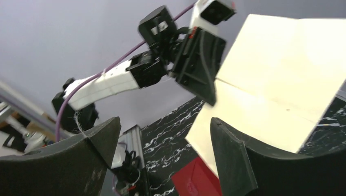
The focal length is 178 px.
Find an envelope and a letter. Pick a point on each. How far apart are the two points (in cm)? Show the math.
Envelope: pixel (196, 179), depth ~ 59.0 cm
Letter: pixel (277, 90), depth ~ 19.7 cm
Difference in the image plane ~ 28.1 cm
Depth difference = 59.0 - 19.7 = 39.3 cm
Straight-line distance = sqrt(difference in the image plane**2 + depth difference**2) = sqrt(28.1**2 + 39.3**2) = 48.3 cm
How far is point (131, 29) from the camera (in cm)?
70.7
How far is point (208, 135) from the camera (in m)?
0.247
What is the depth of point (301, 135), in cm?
17.3
